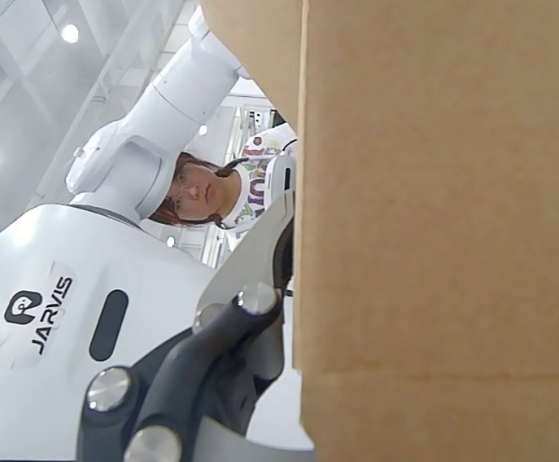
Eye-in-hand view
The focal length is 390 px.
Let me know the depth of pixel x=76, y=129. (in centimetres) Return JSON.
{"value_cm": 522.1}
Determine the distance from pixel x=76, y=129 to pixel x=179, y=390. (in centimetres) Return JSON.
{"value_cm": 598.7}
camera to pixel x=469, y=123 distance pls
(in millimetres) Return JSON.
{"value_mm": 71}
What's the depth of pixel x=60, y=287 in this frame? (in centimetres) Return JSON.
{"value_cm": 39.3}
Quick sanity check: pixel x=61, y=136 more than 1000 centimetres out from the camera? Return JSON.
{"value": false}
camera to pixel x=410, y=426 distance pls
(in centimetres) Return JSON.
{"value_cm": 5.5}
